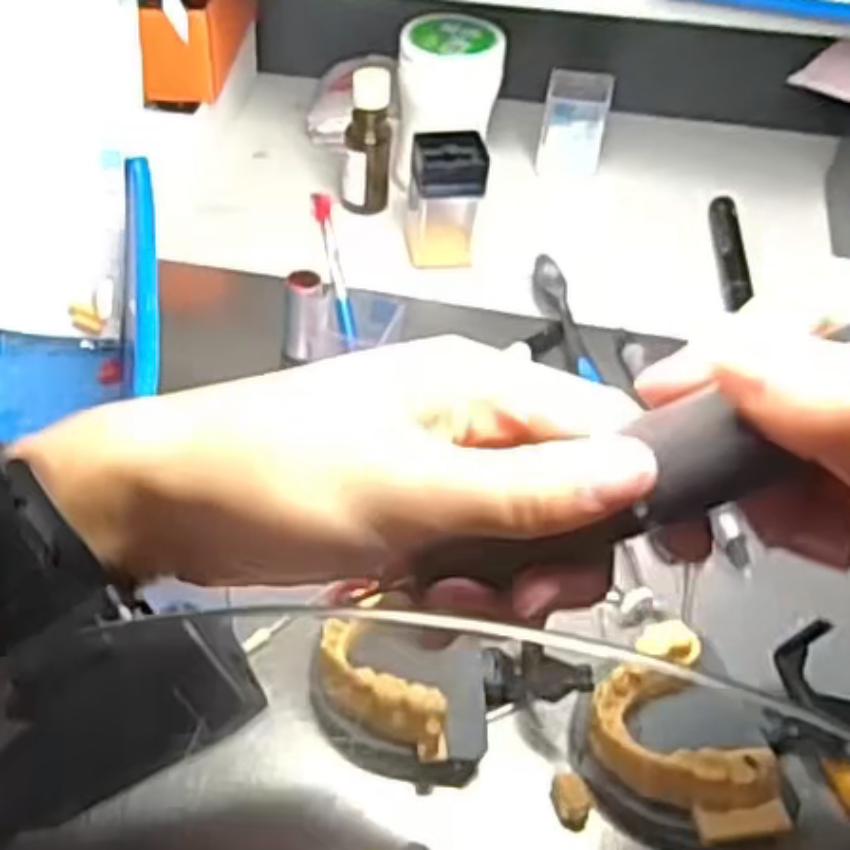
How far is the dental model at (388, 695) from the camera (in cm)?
37.9
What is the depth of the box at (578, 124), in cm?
63.9
